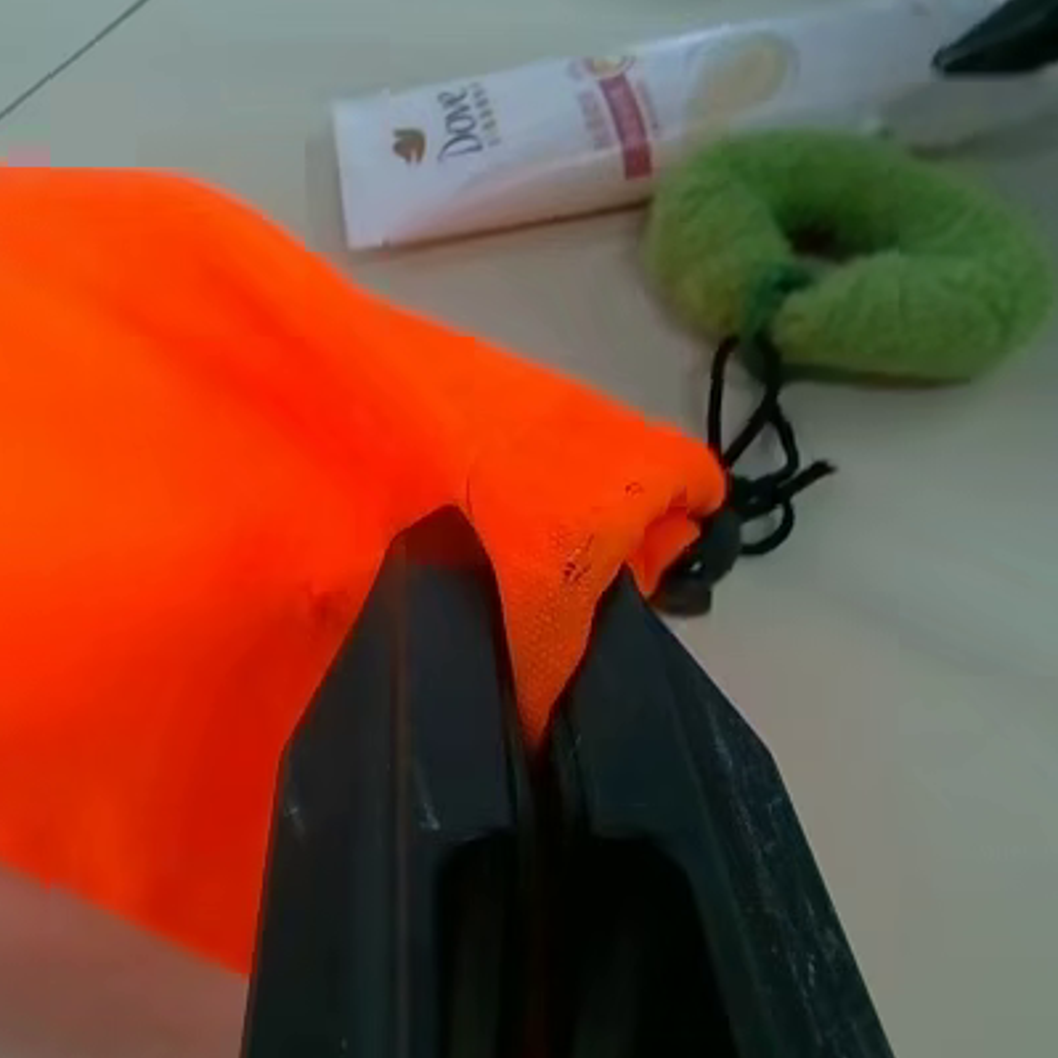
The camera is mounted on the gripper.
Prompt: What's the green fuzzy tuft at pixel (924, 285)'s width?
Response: 7.3 cm

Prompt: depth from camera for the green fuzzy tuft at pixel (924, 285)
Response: 18.6 cm

